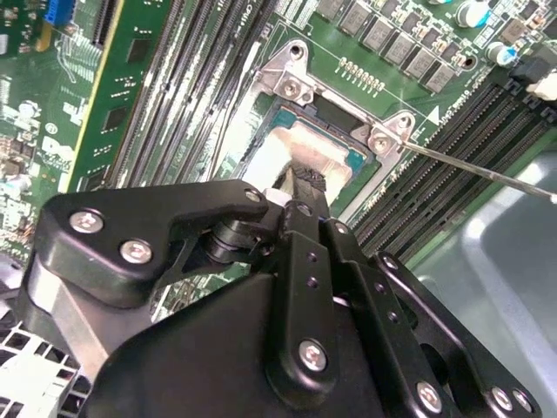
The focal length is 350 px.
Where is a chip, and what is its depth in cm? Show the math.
Location: (117, 115)
Endpoints: (109, 129), (120, 107)
Apparent span = √((120 − 109)² + (129 − 107)²) = 25 px
Actual span ≈ 1.0 cm
Depth = focal length × actual span ÷ apparent span = 350 × 1.0 ÷ 25 = 14.0 cm
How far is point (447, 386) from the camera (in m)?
0.09
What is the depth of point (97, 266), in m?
0.06
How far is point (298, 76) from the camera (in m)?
0.14
